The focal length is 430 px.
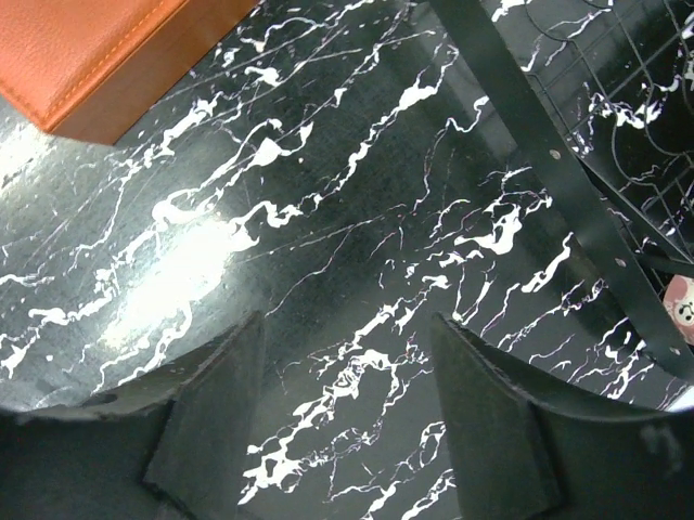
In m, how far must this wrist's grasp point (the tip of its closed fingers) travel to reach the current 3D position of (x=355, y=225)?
0.164

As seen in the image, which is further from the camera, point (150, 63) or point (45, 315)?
point (45, 315)

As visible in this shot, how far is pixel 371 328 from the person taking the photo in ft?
1.069

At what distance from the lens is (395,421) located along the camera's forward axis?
34.8cm

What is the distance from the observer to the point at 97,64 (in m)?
0.180

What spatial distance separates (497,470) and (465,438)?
0.073 feet

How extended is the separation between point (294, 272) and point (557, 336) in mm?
233

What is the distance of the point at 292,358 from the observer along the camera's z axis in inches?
12.51

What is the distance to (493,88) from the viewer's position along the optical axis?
0.892ft

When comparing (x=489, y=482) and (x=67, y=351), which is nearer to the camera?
(x=489, y=482)

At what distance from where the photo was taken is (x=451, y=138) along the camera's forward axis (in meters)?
0.307

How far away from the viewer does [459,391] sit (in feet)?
0.365

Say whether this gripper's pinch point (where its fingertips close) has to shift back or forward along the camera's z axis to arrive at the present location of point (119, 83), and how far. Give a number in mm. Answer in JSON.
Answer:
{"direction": "forward", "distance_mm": 49}

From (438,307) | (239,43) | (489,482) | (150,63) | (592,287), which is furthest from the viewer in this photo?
(592,287)

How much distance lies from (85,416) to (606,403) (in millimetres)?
79

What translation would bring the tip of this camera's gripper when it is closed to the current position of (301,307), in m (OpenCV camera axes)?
(-0.034, 0.012, 0.162)

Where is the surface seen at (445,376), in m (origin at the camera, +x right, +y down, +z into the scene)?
(0.028, 0.033, 0.127)

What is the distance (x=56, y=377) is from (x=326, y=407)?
0.625ft

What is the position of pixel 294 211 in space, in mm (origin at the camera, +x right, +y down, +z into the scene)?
(-39, -37, 295)

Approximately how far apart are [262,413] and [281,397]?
0.74 inches

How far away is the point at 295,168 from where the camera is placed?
0.289m

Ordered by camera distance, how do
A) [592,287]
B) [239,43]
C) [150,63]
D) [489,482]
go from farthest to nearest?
[592,287]
[239,43]
[150,63]
[489,482]

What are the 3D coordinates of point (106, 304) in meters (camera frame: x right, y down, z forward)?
(-0.164, 0.027, 0.283)

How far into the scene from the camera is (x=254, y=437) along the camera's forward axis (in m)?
0.325

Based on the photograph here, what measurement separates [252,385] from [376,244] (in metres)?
0.196

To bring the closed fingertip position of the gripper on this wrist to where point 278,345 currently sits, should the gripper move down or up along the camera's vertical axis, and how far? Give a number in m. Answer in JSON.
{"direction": "down", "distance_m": 0.040}

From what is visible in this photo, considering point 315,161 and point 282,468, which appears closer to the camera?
point 315,161
